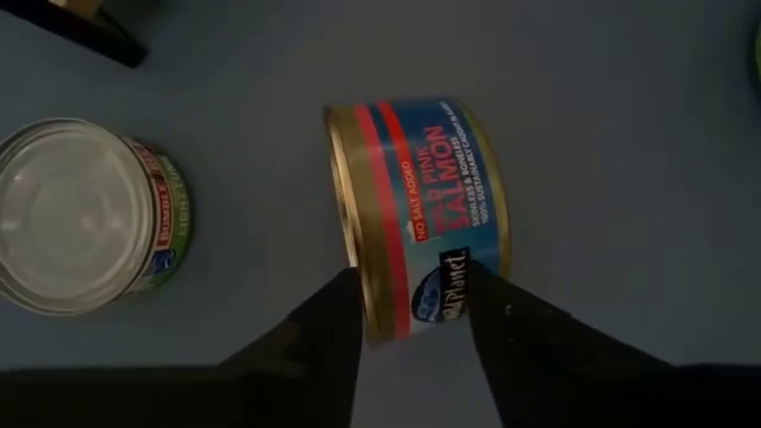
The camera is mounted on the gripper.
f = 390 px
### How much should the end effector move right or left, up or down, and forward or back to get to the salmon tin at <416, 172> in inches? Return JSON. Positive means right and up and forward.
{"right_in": -0.1, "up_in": 1.3, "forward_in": 0.1}

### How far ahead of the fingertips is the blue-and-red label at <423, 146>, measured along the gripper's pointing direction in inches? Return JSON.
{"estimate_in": 0.3}

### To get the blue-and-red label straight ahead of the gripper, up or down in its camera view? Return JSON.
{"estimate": "up"}

